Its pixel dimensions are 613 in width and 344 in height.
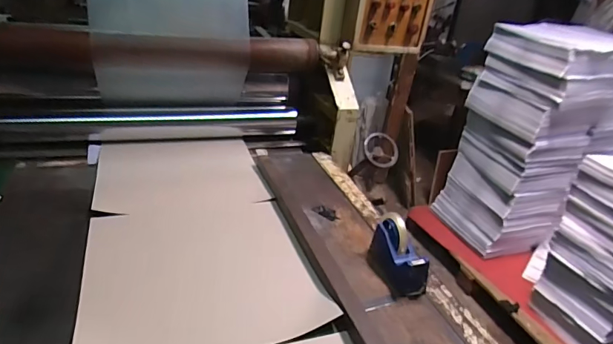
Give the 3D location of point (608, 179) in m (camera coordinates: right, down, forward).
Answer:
(1.116, 0.026, 1.543)

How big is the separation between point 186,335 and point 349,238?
449mm

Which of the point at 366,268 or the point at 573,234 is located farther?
the point at 573,234

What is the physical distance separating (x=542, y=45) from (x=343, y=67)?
99.7 centimetres

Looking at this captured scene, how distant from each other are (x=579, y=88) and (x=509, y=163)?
0.44m

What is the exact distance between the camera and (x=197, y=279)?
88.2 cm

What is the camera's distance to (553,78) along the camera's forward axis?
175.6cm

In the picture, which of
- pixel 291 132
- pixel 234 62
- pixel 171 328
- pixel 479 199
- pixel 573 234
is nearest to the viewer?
pixel 171 328

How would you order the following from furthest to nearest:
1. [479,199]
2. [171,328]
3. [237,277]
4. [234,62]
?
[479,199] > [234,62] > [237,277] > [171,328]

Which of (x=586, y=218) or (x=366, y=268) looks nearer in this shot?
(x=366, y=268)

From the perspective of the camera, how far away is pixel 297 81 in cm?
160.7

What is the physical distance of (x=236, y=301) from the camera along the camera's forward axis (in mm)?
835

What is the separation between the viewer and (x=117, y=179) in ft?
3.76

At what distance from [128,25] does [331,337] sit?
989 millimetres

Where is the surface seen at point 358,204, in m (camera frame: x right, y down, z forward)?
(0.145, 0.091, 1.176)

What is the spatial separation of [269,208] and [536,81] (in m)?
1.42

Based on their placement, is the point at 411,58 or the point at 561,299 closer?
the point at 561,299

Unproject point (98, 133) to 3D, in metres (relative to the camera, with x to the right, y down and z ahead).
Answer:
(-0.654, -0.122, 1.310)

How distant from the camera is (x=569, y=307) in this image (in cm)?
169.4

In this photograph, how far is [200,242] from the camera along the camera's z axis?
98.0 centimetres

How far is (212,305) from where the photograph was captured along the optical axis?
2.708 feet

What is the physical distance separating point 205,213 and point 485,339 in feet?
2.27

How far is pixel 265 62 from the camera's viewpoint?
1283mm
